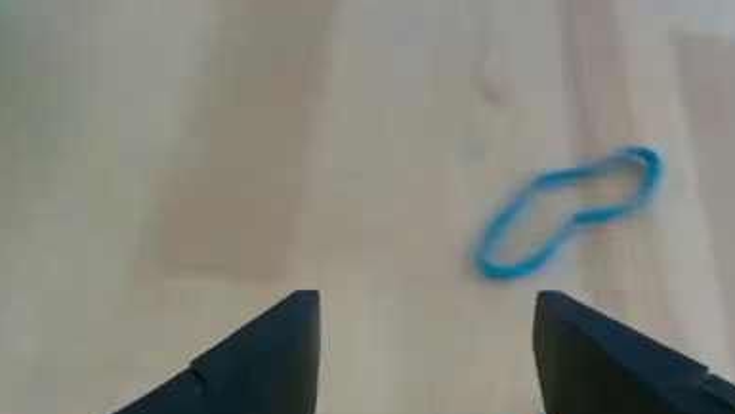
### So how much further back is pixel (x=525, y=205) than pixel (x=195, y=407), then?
149mm

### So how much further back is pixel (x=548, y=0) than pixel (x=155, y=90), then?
41mm

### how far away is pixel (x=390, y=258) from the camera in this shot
199mm

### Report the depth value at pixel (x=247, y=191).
207mm

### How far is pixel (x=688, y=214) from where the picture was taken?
217mm

